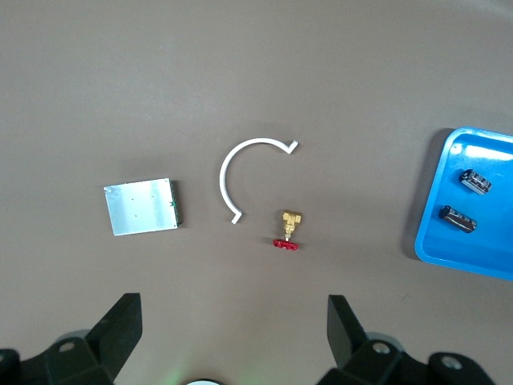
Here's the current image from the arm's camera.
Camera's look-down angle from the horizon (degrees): 81°
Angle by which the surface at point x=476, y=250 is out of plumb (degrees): 89°
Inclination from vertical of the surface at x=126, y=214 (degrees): 89°
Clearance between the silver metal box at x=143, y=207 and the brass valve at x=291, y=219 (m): 0.202 m
